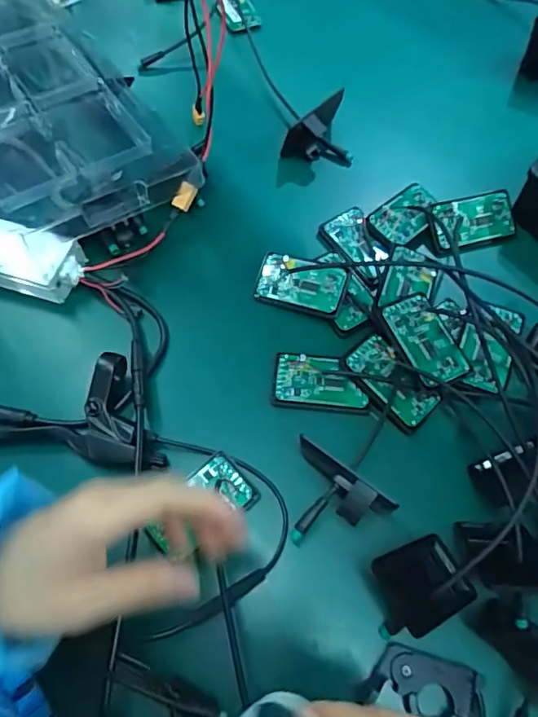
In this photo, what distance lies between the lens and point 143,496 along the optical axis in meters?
0.24

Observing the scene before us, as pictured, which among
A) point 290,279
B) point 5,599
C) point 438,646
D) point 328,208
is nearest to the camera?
point 5,599

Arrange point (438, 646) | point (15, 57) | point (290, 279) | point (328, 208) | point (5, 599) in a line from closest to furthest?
point (5, 599), point (438, 646), point (290, 279), point (328, 208), point (15, 57)

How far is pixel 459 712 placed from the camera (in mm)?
325

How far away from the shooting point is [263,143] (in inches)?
22.46

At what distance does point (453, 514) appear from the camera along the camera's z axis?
389 mm

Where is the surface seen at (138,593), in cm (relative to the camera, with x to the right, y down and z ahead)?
(-6.1, 11.1, 24.6)

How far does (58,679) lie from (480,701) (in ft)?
0.93

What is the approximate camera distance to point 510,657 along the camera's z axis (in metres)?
0.33

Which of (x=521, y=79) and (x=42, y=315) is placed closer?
(x=42, y=315)

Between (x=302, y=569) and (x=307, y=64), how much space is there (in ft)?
1.87

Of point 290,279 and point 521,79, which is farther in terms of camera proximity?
point 521,79

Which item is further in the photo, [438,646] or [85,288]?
[85,288]

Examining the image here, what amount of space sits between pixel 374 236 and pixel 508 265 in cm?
13.6

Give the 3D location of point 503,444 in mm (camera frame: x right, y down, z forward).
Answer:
(180, 66, 399)

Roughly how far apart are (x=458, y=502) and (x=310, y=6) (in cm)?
63.7

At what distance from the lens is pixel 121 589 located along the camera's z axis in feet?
0.80

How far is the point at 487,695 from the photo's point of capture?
1.102ft

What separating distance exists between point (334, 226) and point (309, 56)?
281 mm

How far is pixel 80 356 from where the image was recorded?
495mm

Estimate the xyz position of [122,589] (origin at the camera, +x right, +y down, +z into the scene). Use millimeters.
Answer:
(-68, 108, 244)

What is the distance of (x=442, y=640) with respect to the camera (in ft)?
1.15

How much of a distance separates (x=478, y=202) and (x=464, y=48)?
256mm
